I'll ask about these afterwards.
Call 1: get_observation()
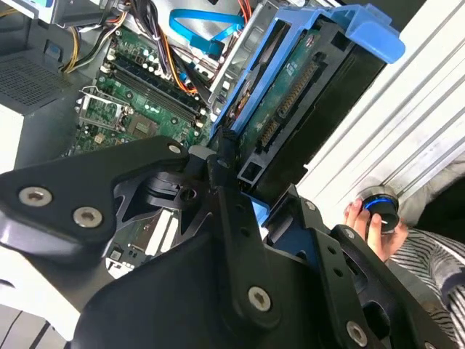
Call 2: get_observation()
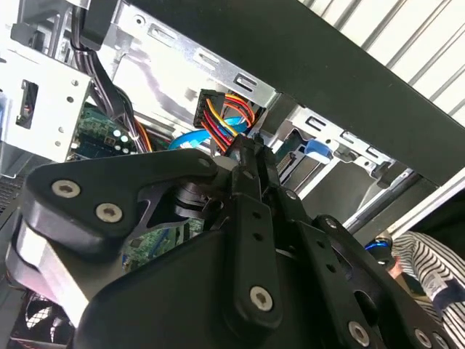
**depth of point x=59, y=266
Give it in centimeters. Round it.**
6

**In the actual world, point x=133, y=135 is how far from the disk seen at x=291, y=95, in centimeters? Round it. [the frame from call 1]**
39

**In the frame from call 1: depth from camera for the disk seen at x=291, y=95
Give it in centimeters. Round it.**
11

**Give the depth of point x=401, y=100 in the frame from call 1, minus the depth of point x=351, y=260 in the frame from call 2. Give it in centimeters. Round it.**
31

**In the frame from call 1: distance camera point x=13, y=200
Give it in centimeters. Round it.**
6

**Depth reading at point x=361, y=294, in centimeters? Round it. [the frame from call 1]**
10

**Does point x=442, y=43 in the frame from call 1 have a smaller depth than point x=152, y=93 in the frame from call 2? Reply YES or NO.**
NO

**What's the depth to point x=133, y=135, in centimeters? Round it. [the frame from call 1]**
46

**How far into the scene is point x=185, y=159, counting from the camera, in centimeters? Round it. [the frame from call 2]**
11

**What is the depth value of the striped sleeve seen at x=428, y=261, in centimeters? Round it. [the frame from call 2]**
70

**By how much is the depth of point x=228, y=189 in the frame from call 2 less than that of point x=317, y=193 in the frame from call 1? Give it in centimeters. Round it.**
41

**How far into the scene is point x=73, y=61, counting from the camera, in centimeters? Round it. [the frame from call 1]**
39

